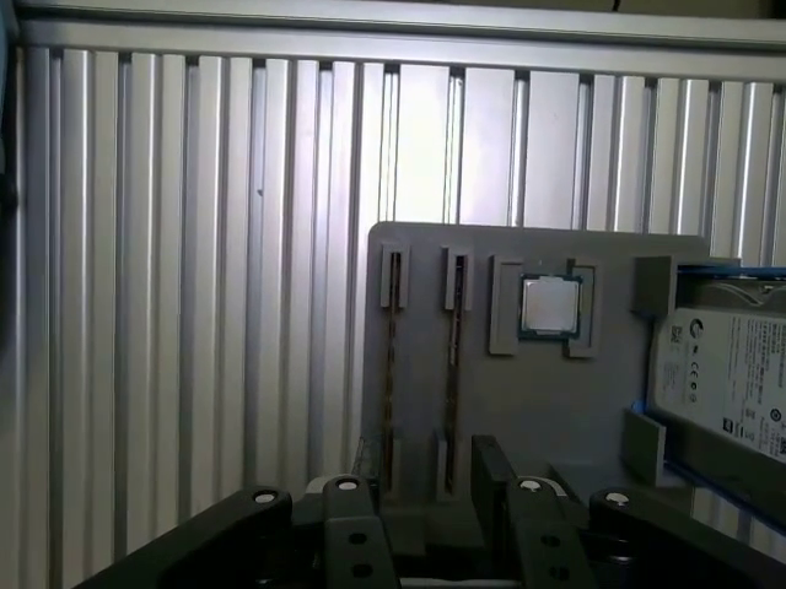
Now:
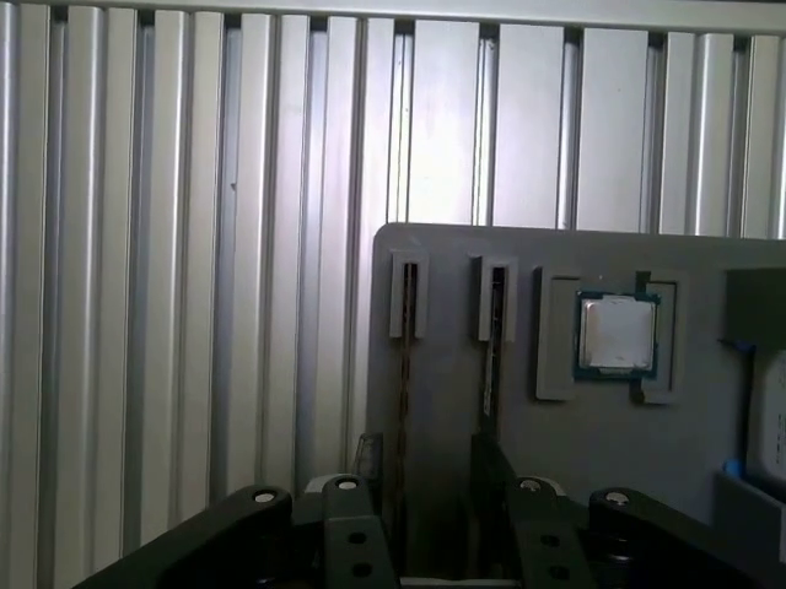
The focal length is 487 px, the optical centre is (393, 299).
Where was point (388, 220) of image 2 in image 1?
[379, 219]
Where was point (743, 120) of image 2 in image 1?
[652, 142]
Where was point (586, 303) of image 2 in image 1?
[527, 282]
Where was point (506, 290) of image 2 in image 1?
[466, 272]
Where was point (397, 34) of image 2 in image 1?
[386, 74]
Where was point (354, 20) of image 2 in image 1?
[353, 64]
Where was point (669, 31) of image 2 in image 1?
[596, 74]
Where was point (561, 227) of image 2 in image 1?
[511, 224]
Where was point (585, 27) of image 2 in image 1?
[530, 70]
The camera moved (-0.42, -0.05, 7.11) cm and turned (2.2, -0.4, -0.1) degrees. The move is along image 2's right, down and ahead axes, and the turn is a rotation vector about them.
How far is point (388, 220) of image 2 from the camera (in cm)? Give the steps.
In image 1: (379, 219)
Lens distortion: small
Without the rotation = (379, 219) rotated by (-2.2, 0.4, 0.1) degrees = (383, 238)
Shift in y = 238 - 220 = 18 px
Pixels from centre = 238 - 299 = -61 px
Depth = (focal length * move down - pixels from centre * move ahead) / shift = (487 * (-0.05) - (-61) * 7.11) / 18 = (-24.35 - (-433.71)) / 18 = 409.36 / 18 = 22.7 cm
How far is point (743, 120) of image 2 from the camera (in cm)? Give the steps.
In image 1: (652, 142)
Lens distortion: small
Without the rotation = (652, 142) rotated by (-2.2, 0.4, 0.1) degrees = (654, 162)
Shift in x = 654 - 743 = -89 px
Pixels from centre = 654 - 393 = 261 px
Depth = (focal length * move right - pixels from centre * move ahead) / shift = (487 * (-0.42) - 261 * 7.11) / (-89) = (-204.54 - 1855.71) / (-89) = -2060.25 / (-89) = 23.1 cm
